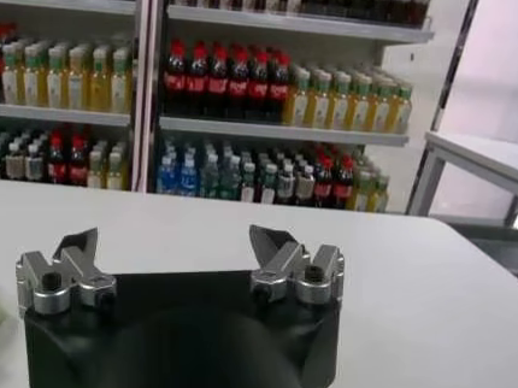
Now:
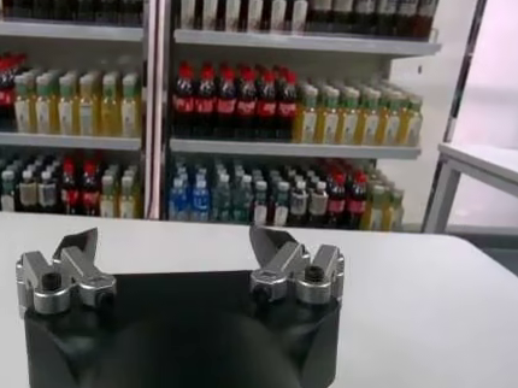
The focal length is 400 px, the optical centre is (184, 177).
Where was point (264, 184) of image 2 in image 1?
[252, 166]
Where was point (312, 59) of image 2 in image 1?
[306, 42]
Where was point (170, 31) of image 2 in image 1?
[163, 7]
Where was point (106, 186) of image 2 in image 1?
[94, 161]
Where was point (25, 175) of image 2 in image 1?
[12, 147]
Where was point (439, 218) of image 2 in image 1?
[422, 205]
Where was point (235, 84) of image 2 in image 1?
[227, 64]
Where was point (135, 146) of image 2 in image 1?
[124, 122]
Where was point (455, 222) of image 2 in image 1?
[437, 211]
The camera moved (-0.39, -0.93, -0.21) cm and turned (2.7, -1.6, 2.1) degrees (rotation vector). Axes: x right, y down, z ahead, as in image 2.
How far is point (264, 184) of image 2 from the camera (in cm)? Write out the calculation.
In image 1: (252, 166)
Lens distortion: small
With the camera's turn undone = (252, 166) rotated by (-2.7, 1.6, -2.1) degrees = (263, 182)
Disparity in y = 182 - 184 = -2 px, too small to triangulate
Estimated depth ≈ 143.8 cm
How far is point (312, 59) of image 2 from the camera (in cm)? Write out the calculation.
In image 1: (306, 42)
Lens distortion: small
With the camera's turn undone = (306, 42) rotated by (-2.7, 1.6, -2.1) degrees = (312, 57)
Disparity in y = 57 - 59 = -2 px, too small to triangulate
Estimated depth ≈ 164.8 cm
